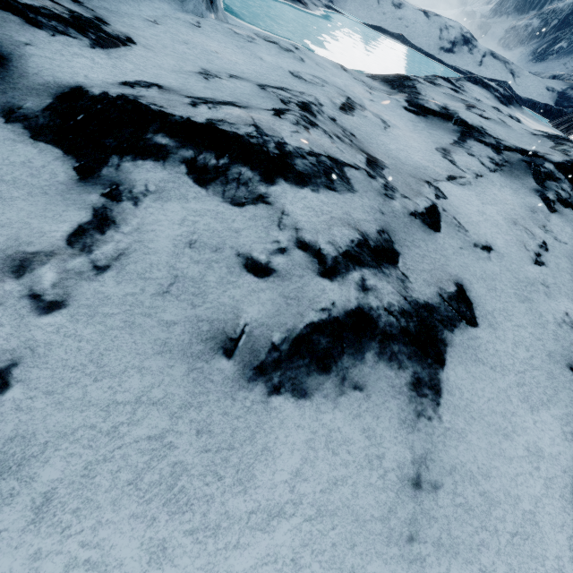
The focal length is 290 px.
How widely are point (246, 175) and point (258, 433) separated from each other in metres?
2.26

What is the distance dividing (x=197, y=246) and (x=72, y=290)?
85cm

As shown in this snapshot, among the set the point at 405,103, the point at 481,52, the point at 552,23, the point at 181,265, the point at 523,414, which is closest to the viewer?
the point at 181,265

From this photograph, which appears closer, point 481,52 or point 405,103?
point 405,103

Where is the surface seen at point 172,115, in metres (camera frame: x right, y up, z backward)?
(-1.15, 1.73, -2.89)

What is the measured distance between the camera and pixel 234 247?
2.33 m

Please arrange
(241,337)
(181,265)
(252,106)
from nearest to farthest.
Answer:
(241,337)
(181,265)
(252,106)

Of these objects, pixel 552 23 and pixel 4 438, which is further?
pixel 552 23

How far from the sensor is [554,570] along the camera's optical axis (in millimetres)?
1865

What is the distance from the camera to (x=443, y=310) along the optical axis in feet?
9.73

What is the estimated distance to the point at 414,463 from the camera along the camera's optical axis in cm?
196

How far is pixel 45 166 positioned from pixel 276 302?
2.20 metres

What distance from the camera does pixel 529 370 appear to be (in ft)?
9.75

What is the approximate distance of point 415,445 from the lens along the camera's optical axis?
2.04m

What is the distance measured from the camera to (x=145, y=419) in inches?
60.7

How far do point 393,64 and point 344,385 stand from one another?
2239 centimetres

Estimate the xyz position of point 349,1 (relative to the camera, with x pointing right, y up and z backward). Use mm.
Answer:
(6358, 28724, -28859)

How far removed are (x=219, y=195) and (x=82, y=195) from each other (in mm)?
1056

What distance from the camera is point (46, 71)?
2.93 metres

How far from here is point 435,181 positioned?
16.6 feet

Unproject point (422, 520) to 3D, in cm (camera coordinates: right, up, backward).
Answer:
(84, -145, -178)

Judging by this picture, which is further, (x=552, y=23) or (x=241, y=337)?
(x=552, y=23)

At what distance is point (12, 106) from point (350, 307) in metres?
3.55
